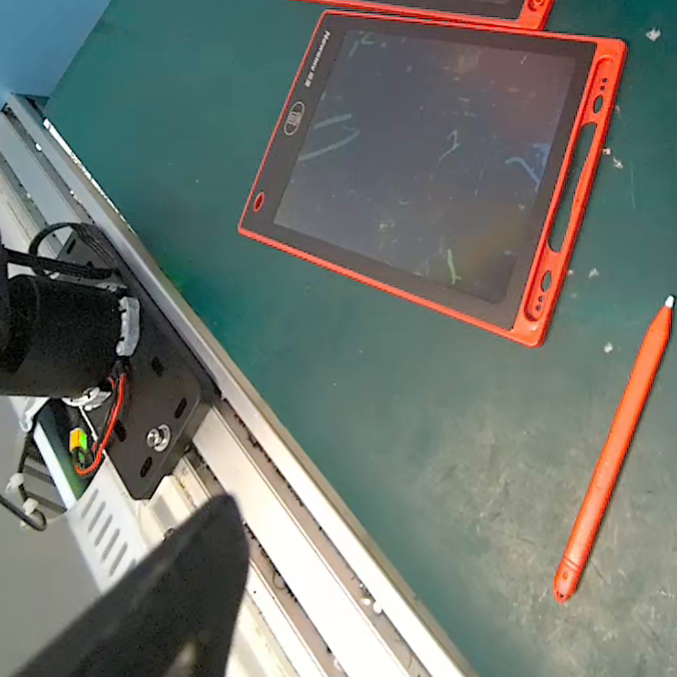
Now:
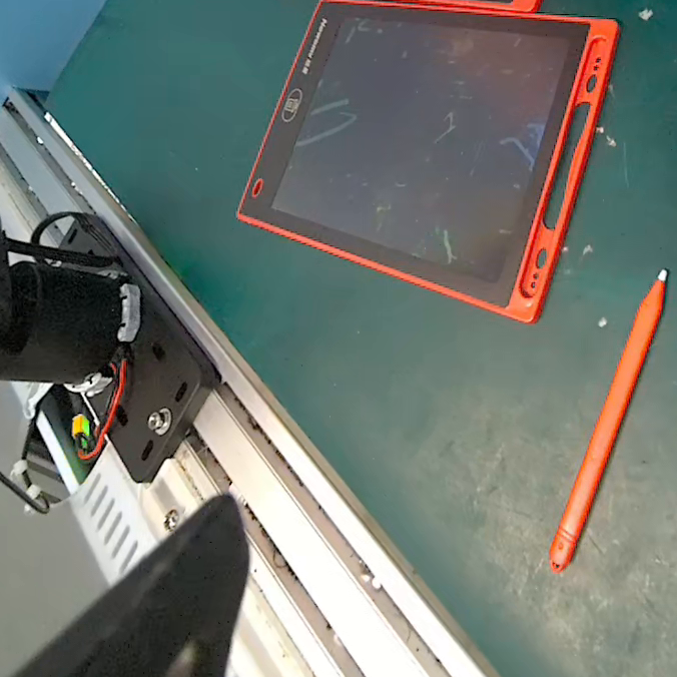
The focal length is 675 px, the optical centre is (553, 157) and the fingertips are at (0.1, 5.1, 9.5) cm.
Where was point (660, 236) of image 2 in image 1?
[667, 261]
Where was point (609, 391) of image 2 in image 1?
[615, 418]
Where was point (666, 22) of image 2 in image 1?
[674, 43]
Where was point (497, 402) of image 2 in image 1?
[501, 426]
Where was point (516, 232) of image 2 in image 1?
[521, 254]
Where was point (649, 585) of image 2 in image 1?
[654, 617]
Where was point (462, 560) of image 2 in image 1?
[464, 587]
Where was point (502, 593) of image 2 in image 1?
[505, 621]
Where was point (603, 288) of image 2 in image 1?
[609, 313]
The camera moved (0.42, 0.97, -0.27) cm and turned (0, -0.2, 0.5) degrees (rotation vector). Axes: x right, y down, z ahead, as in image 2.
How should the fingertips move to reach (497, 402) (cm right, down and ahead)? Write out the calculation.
In image 1: (501, 426)
Lens distortion: small
Without the rotation = (501, 426) rotated by (0, 0.2, -0.5) degrees = (506, 426)
Disparity in y = 426 - 402 = 24 px
Pixels from centre = 426 - 157 = 269 px
Depth = (focal length * move down - pixels from centre * move ahead) / disparity = (675 * 0.97 - 269 * (-0.27)) / 24 = (654.75 - (-72.63)) / 24 = 727.38 / 24 = 30.3 cm
Right of the camera: about -2.5 cm
Down from the camera: about 10.2 cm
Offset = (right, down, depth) - fingertips = (-2.5, 10.2, 30.3) - (0.1, 5.1, 9.5) = (-2.6, 5.1, 20.8) cm
Between the fingers? no
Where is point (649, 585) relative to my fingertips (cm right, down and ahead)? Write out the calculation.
In image 1: (654, 617)
Lens distortion: small
Without the rotation = (654, 617) rotated by (0, 0.2, -0.5) degrees = (660, 616)
Disparity in y = 616 - 585 = 31 px
Pixels from centre = 616 - 157 = 459 px
Depth = (focal length * move down - pixels from centre * move ahead) / disparity = (675 * 0.97 - 459 * (-0.27)) / 31 = (654.75 - (-123.93)) / 31 = 778.68 / 31 = 25.1 cm
Right of the camera: about 3.6 cm
Down from the camera: about 14.9 cm
Offset = (right, down, depth) - fingertips = (3.6, 14.9, 25.1) - (0.1, 5.1, 9.5) = (3.5, 9.8, 15.6) cm
Between the fingers? no
